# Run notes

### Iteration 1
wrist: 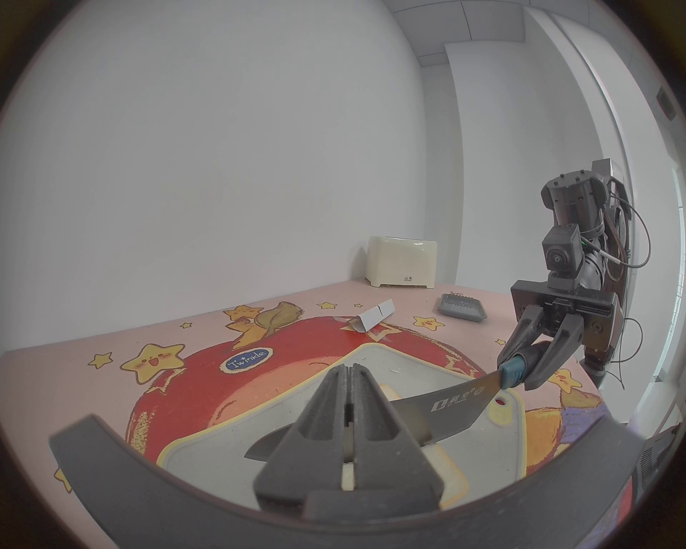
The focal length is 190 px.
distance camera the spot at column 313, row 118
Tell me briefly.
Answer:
Depth: 40.7 cm.

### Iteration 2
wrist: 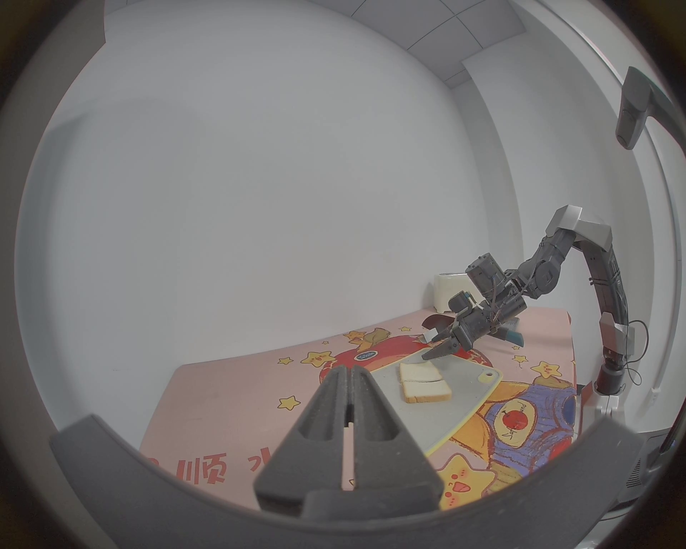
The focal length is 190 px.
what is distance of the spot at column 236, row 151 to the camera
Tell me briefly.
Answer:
It's 42.2 cm away.
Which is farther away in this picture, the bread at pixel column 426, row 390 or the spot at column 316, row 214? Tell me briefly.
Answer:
The spot at column 316, row 214, I'd say.
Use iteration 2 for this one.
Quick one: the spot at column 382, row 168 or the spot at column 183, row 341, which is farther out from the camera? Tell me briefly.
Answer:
The spot at column 382, row 168 is more distant.

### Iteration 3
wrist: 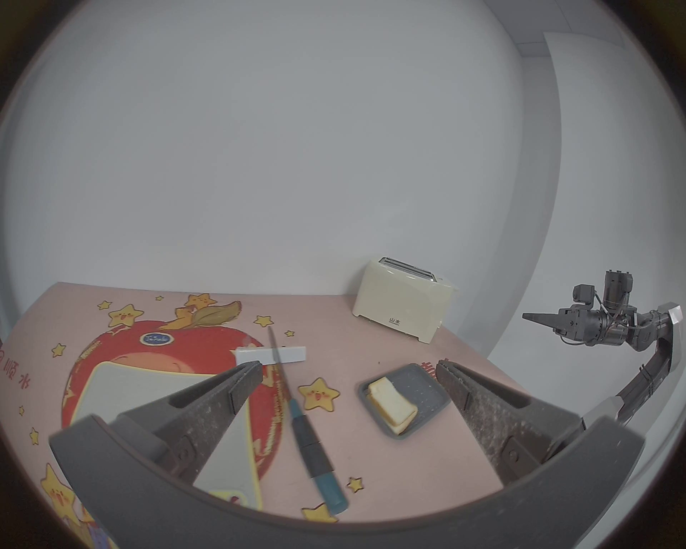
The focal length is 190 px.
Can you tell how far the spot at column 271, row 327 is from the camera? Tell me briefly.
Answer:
Maybe 36.1 cm.
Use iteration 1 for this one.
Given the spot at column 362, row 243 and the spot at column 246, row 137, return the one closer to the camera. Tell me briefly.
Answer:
The spot at column 246, row 137.
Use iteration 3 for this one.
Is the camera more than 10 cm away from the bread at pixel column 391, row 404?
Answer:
yep

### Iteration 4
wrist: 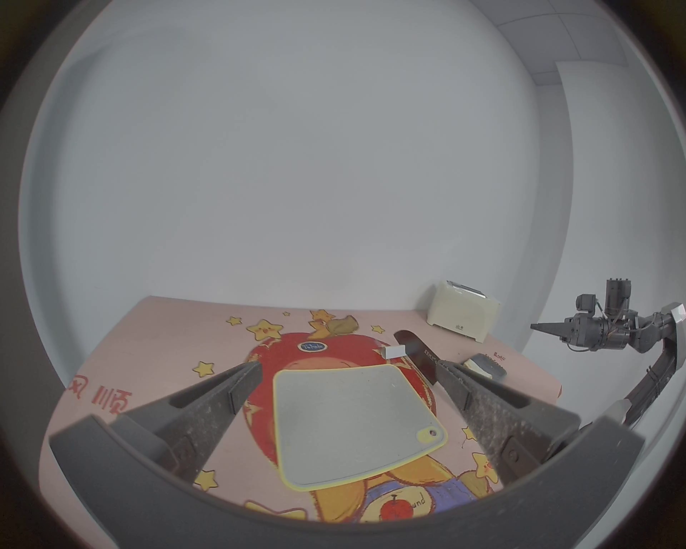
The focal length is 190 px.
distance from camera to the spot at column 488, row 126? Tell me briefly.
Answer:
35.4 cm, roughly.
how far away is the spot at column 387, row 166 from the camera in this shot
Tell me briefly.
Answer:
Somewhere near 44.0 cm.
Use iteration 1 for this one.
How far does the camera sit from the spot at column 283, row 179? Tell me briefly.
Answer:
Somewhere near 36.8 cm.
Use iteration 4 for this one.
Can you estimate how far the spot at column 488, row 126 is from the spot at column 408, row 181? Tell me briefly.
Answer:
They're about 31.3 cm apart.
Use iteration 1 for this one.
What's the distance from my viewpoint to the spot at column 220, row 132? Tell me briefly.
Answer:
Approximately 26.4 cm.
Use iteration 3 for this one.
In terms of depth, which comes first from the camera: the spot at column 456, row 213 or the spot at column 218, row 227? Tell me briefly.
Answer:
The spot at column 218, row 227, by the look of it.
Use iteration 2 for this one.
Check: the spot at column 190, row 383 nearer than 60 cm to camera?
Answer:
yep
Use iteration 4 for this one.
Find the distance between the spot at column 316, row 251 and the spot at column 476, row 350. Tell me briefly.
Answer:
It's about 53.8 cm.
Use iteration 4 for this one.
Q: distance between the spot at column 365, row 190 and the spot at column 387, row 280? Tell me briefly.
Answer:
Close to 24.5 cm.
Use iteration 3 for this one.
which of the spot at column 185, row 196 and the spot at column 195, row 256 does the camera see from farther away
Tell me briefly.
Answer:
I'd go with the spot at column 195, row 256.
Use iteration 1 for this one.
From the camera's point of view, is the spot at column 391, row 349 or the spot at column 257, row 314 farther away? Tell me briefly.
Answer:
The farther one is the spot at column 257, row 314.
